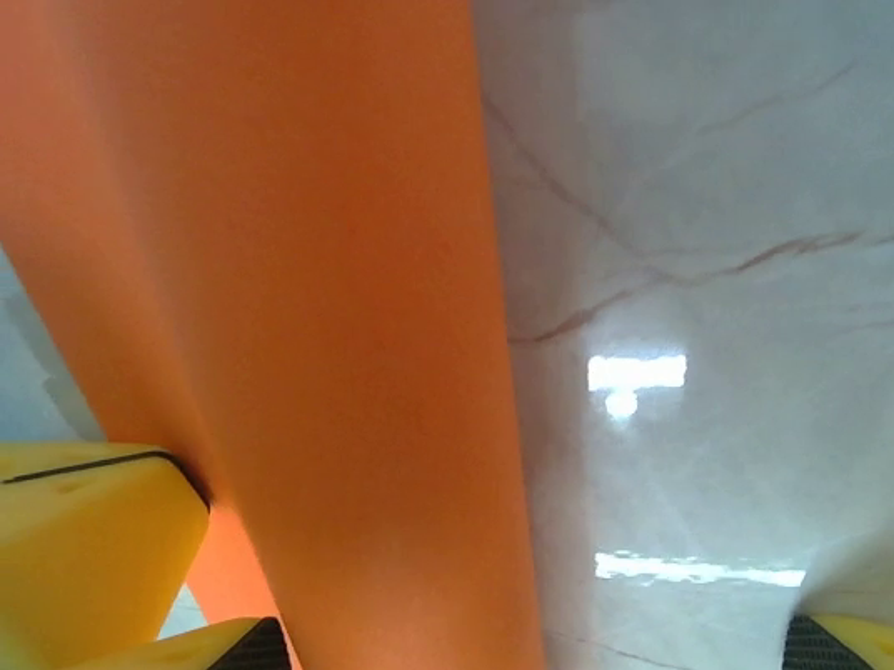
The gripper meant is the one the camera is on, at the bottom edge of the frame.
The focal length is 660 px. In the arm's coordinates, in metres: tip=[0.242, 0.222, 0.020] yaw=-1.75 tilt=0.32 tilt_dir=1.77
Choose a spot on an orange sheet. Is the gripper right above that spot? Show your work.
Orange sheet: pixel (246, 220)
Spot straight below the gripper: (552, 601)
Error right in the image ≈ -0.033 m
Error up in the image ≈ 0.059 m
Image right, in the arm's axes = (cos(yaw), sin(yaw)) = (cos(-1.75), sin(-1.75)) = (-0.178, -0.984)
Image up, in the arm's axes = (-sin(yaw), cos(yaw)) = (0.984, -0.178)
Move = error right · image right + error up · image up = -0.033 · (-0.178, -0.984) + 0.059 · (0.984, -0.178) = (0.064, 0.022) m
Target = tip + move = (0.242, 0.222) + (0.064, 0.022) = (0.306, 0.244) m
Distance to move = √(0.064² + 0.022²) = 0.068 m
Lined up (within 0.02 m)? 0.068 ≥ 0.02, so no
